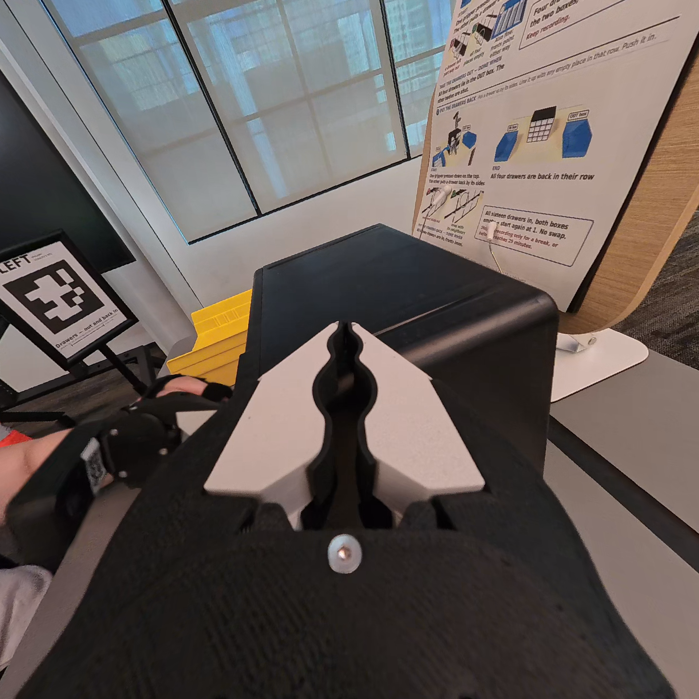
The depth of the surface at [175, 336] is 2.76 meters.
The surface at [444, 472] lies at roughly 0.07 meters from the camera.
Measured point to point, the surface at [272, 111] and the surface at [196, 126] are 0.62 meters apart.
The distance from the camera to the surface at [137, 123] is 2.25 meters.
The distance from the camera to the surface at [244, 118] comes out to 2.40 meters.
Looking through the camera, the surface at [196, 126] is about 2.35 meters away.
